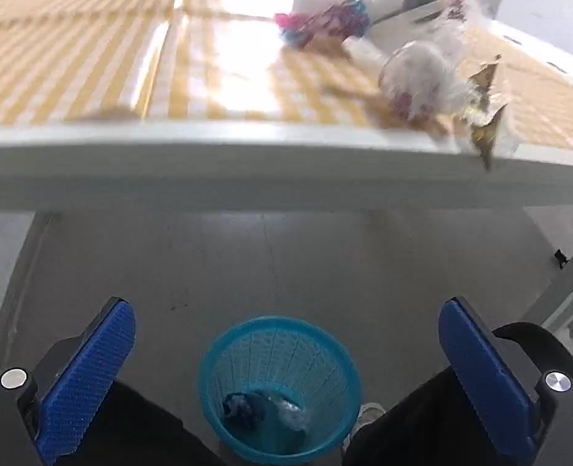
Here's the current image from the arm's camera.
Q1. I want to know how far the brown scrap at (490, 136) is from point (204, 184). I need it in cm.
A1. 17.7 cm

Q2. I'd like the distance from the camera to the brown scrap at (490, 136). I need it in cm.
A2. 20.9 cm

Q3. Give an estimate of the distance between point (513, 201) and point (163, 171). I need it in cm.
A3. 25.9 cm

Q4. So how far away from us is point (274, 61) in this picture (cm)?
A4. 27.4 cm

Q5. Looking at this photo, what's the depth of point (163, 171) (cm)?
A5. 18.1 cm

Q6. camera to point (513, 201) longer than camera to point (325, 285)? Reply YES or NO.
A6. NO

